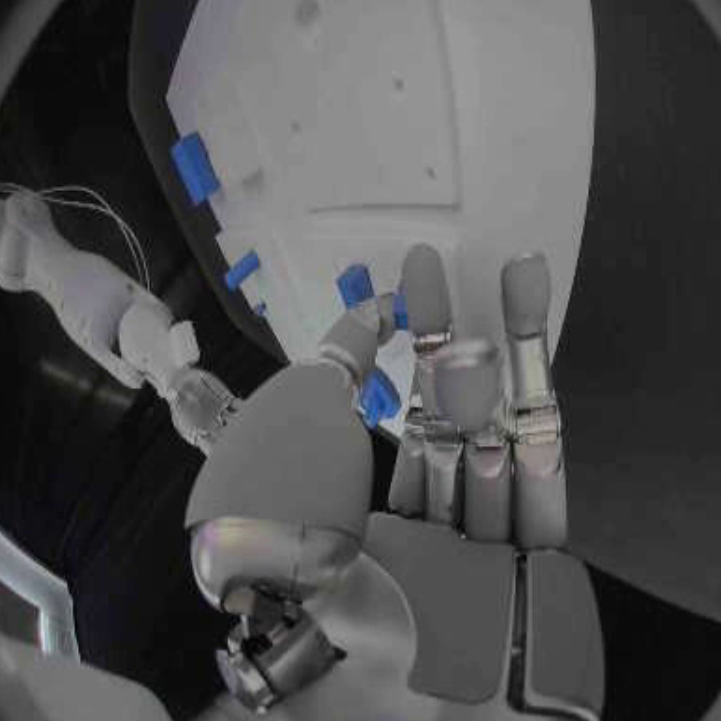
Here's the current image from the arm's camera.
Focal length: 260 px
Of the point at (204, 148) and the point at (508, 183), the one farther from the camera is the point at (204, 148).
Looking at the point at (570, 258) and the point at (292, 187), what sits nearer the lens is the point at (570, 258).
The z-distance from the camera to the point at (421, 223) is 119 mm.
